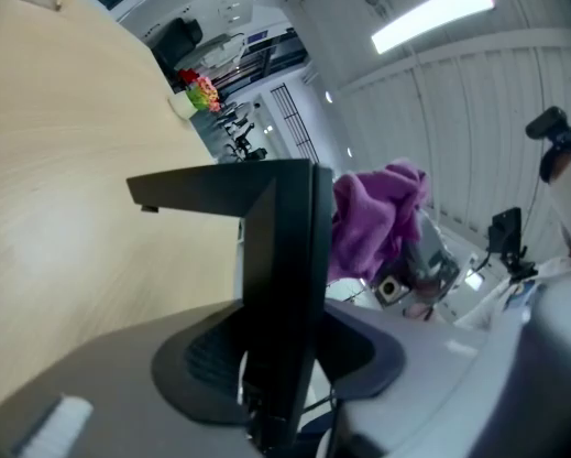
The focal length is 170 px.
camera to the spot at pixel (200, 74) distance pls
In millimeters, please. Approx. 2150 mm
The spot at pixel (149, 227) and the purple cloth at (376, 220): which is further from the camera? The spot at pixel (149, 227)
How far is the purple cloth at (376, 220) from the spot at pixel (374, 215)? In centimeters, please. Approx. 0.5 cm
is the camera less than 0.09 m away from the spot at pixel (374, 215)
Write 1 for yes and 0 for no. 0
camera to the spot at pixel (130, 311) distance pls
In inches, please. Approx. 5.0 in
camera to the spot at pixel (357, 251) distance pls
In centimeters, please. Approx. 13.1 cm
